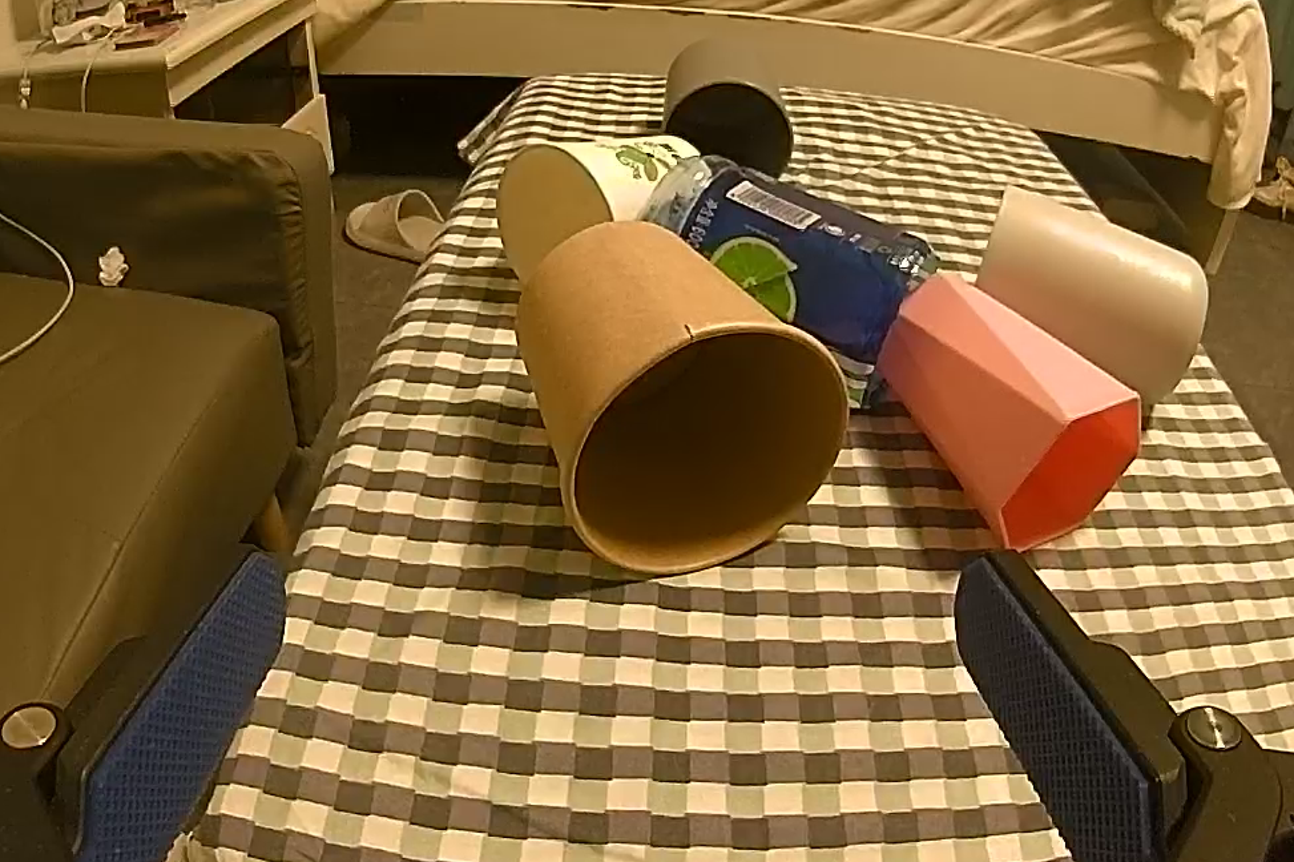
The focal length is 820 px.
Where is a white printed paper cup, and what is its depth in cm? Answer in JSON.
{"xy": [569, 197], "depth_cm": 32.7}
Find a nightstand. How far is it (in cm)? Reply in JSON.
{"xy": [156, 51], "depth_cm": 84.0}
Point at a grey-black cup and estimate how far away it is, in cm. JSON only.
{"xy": [729, 111], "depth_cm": 41.8}
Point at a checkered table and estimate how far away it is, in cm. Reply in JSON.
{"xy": [649, 742], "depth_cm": 19.8}
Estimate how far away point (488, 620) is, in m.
0.227
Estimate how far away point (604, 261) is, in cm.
25.5
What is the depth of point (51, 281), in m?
0.717
